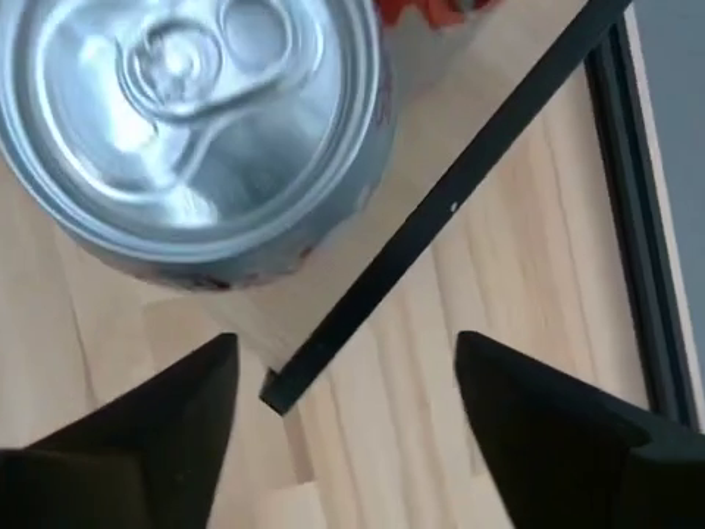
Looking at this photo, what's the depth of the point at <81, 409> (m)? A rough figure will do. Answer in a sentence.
The image puts the point at <81, 409> at a depth of 0.32 m.
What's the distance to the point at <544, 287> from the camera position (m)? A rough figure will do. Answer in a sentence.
Relative to the camera, the point at <544, 287> sits at a depth of 0.36 m.
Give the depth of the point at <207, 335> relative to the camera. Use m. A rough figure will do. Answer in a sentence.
The point at <207, 335> lies at roughly 0.33 m from the camera.
